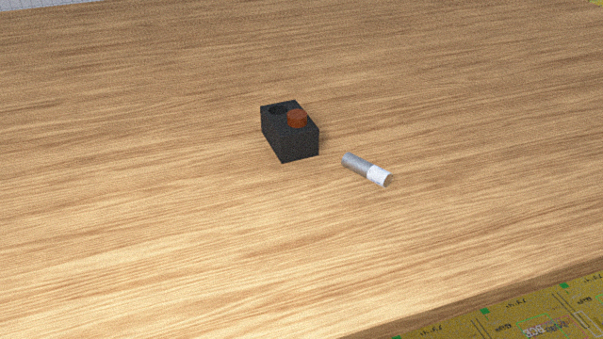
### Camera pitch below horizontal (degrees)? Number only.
36

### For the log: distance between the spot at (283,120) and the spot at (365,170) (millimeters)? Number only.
138

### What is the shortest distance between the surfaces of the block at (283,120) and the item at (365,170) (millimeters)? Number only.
41

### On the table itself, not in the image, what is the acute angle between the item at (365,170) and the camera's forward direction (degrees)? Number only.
45

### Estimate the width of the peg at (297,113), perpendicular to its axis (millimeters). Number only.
28

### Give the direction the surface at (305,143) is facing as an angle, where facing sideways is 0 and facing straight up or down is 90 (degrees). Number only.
0

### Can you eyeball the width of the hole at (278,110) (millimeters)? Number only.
28

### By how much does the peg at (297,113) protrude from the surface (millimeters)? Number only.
14

